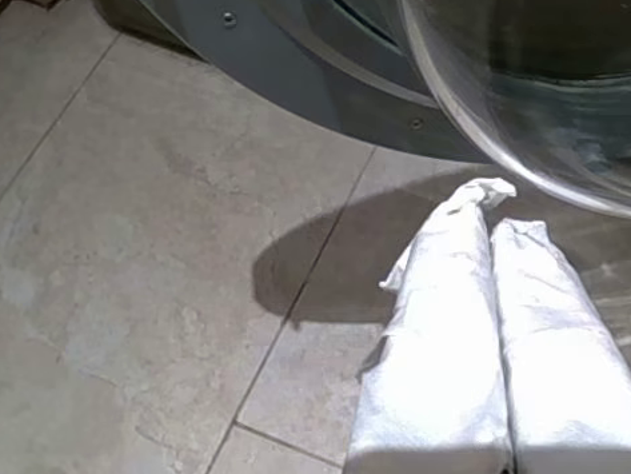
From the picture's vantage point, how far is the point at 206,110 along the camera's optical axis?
102.1 centimetres

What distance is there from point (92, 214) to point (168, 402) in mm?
242

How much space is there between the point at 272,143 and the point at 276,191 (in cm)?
6.5

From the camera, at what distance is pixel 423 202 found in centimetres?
91.3

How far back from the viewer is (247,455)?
0.804 metres

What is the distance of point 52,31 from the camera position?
111.7 cm

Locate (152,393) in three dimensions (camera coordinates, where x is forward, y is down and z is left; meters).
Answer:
(0.851, 0.153, 0.154)

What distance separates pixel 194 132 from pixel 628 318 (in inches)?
20.53

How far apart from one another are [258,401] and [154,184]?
0.287m

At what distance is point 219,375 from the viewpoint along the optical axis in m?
0.847

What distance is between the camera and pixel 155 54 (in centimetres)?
107.7

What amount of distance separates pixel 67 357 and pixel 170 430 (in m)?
0.136

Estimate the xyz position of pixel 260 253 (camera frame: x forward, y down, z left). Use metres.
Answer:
(0.911, 0.018, 0.053)

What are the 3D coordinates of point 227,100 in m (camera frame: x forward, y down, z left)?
(1.025, -0.157, 0.097)

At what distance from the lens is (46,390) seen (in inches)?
34.33

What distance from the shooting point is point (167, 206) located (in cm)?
95.9

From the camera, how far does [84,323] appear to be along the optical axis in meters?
0.899
